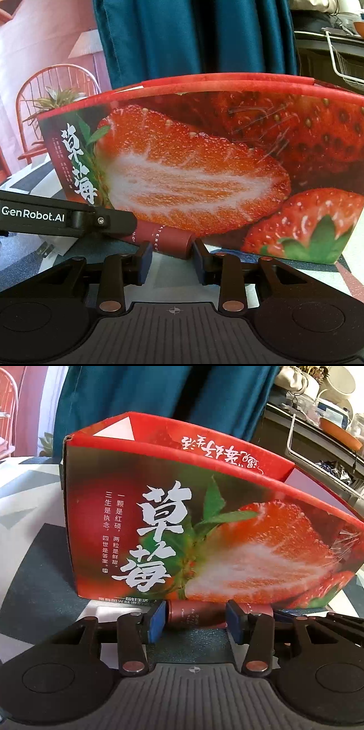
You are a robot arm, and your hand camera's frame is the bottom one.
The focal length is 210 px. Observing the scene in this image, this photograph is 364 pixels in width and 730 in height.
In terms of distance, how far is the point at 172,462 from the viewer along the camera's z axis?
9.9 cm

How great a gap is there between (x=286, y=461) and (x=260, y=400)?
0.240m

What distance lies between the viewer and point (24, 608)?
0.133 m

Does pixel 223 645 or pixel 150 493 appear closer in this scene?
pixel 150 493

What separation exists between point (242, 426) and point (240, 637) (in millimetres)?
499

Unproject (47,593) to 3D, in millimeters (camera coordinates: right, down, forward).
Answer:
(-118, 38, 153)

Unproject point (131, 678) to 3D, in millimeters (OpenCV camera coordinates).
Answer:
(-16, 39, 53)

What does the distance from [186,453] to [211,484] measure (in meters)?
0.022

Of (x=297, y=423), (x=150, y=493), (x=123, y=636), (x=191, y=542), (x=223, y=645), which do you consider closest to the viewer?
(x=123, y=636)

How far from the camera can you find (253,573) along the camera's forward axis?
6.25 inches

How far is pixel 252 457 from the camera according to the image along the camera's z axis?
12.21 inches

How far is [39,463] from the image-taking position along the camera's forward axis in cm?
34.7

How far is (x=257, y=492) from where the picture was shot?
0.373 feet

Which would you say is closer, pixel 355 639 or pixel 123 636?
pixel 123 636

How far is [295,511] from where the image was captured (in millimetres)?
124

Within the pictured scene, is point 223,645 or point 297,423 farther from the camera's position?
point 297,423

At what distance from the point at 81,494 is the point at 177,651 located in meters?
0.130

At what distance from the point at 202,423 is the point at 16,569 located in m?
0.429

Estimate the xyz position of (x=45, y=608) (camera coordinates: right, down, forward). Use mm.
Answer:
(-114, 48, 142)

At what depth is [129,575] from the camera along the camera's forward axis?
14.6 centimetres

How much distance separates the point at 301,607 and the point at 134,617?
20.5 cm

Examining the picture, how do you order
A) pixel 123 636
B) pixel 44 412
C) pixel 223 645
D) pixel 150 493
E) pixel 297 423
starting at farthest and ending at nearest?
pixel 44 412 > pixel 297 423 > pixel 223 645 > pixel 150 493 > pixel 123 636

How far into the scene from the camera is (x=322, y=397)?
0.619 metres
